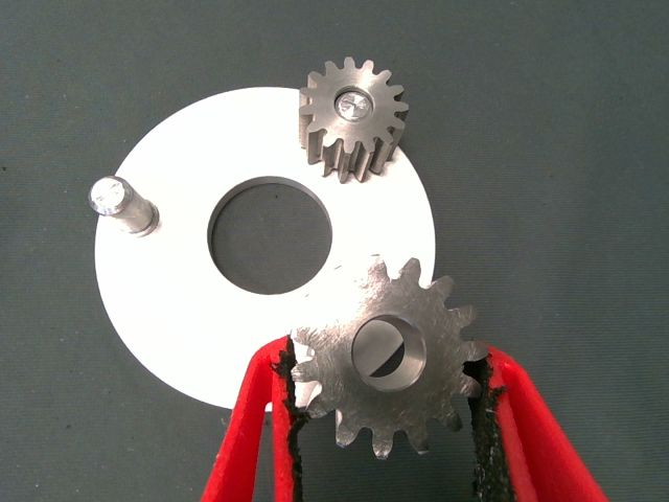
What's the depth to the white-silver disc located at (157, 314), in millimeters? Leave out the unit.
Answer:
152
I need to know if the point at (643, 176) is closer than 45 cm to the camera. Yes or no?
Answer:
yes
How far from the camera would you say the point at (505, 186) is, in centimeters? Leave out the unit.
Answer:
18.4
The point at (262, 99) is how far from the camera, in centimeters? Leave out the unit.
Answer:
17.2
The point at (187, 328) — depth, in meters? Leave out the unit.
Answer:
0.152
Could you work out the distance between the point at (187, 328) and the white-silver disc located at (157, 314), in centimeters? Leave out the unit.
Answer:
1.3
